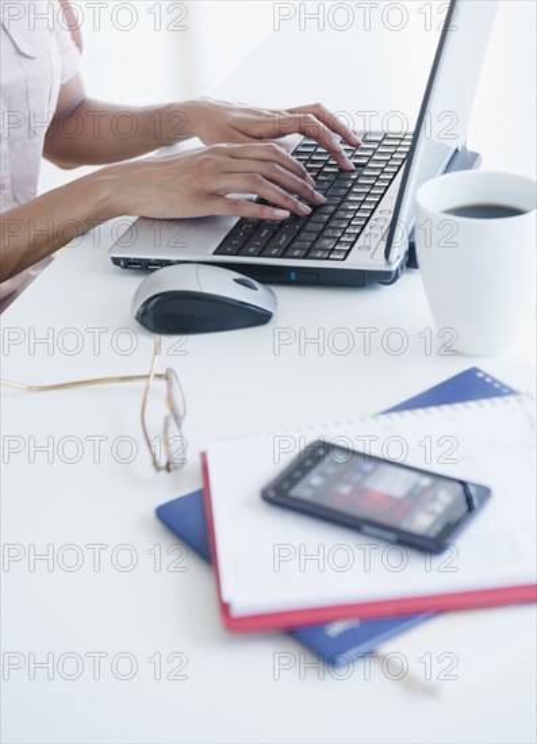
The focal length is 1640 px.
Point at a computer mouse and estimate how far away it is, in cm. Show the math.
Pixel: (200, 300)
Endpoints: (133, 299), (276, 300)
Size in pixels = √((276 − 133)² + (300 − 299)²) = 143 px
Physical size ≈ 9.1 cm
Distance from the camera = focal length × physical size / size in pixels = 1640 × 9.1 / 143 = 104.4 cm
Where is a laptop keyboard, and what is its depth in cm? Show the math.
Pixel: (330, 215)
Endpoints: (214, 254), (411, 138)
Size in pixels = √((411 − 214)² + (254 − 138)²) = 229 px
Physical size ≈ 15.9 cm
Distance from the camera = focal length × physical size / size in pixels = 1640 × 15.9 / 229 = 113.9 cm
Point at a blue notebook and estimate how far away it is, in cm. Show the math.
Pixel: (341, 632)
Endpoints: (292, 632), (498, 380)
Size in pixels = √((498 − 292)² + (632 − 380)²) = 325 px
Physical size ≈ 17.0 cm
Distance from the camera = focal length × physical size / size in pixels = 1640 × 17.0 / 325 = 85.8 cm
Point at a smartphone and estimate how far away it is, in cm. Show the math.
Pixel: (378, 495)
Endpoints: (277, 476), (472, 514)
Size in pixels = √((472 − 277)² + (514 − 476)²) = 199 px
Physical size ≈ 10.2 cm
Distance from the camera = focal length × physical size / size in pixels = 1640 × 10.2 / 199 = 84.1 cm
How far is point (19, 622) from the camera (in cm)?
83.3
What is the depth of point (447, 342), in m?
1.01
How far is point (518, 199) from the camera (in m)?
1.00
